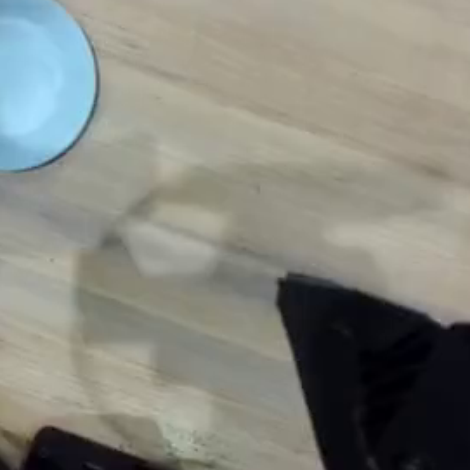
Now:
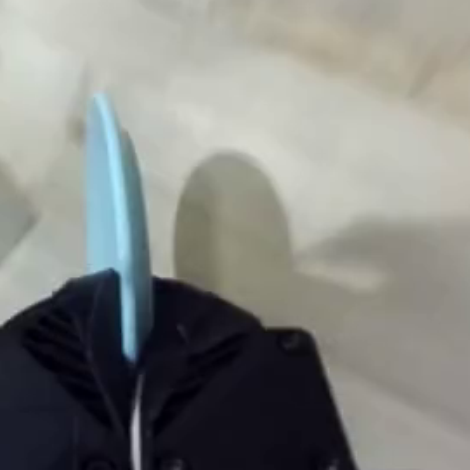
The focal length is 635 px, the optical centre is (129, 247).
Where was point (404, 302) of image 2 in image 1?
[265, 38]
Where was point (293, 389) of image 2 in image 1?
on the gripper
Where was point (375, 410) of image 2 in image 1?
[251, 133]
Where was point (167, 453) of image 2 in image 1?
on the gripper
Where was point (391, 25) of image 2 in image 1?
out of view
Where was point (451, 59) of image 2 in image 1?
out of view
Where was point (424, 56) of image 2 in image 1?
out of view
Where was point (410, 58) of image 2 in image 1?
out of view
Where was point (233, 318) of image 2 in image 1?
on the gripper
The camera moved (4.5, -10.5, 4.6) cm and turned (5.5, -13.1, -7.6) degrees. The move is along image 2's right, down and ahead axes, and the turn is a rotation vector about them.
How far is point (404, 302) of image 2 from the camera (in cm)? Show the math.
Same point in image 1: (265, 38)
Lens distortion: small
Corrected for the turn = (265, 38) rotated by (-5.5, 13.1, 7.6) degrees = (446, 120)
Parallax in y = 120 − 302 = -182 px
Pixels from centre = 120 − 247 = -127 px
Depth = (focal length × move down − pixels from centre × move ahead) ÷ parallax = (635 × (-10.5) − (-127) × 4.6) ÷ (-182) = (-6667.5 − (-584.2)) ÷ (-182) = -6083.3 ÷ (-182) = 33.4 cm
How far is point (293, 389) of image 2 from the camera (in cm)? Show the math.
Same point in image 1: it moves with the camera, so can't triangulate
Depth by eye ≈ 13.3 cm
